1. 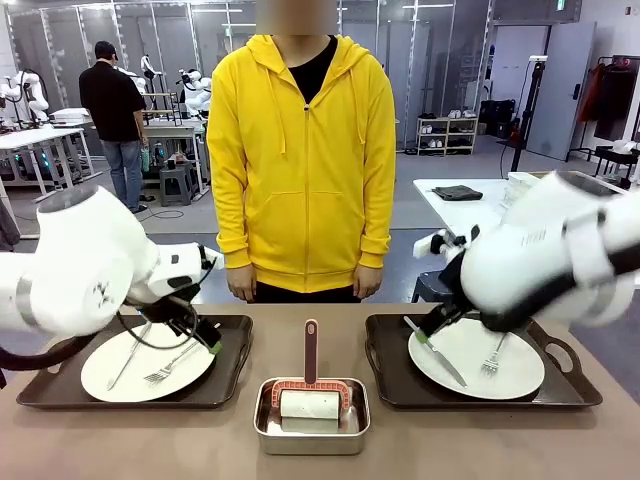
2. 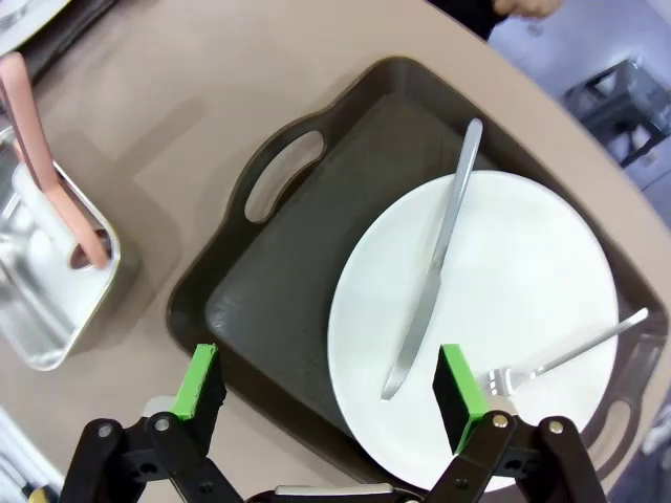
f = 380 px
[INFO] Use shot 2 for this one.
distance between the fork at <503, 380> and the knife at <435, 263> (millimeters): 114
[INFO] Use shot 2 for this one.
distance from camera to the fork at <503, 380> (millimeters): 277
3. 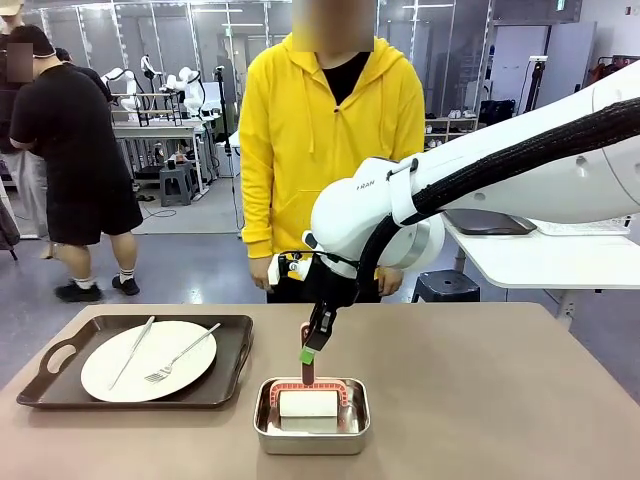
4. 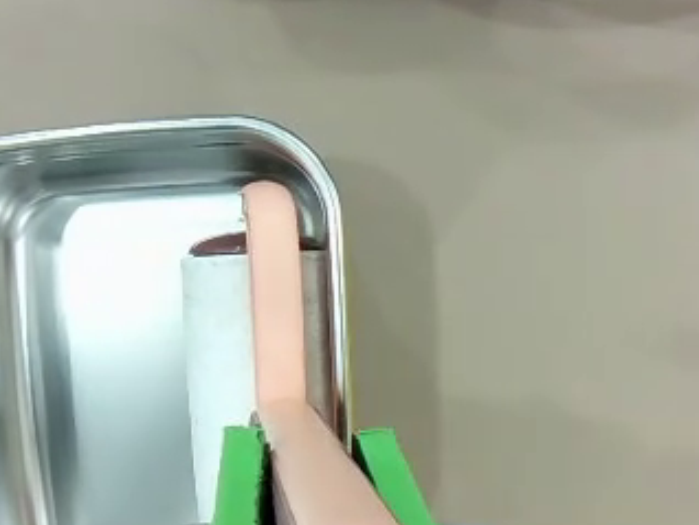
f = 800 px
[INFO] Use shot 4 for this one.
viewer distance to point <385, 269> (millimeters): 257
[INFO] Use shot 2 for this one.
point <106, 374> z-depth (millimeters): 261
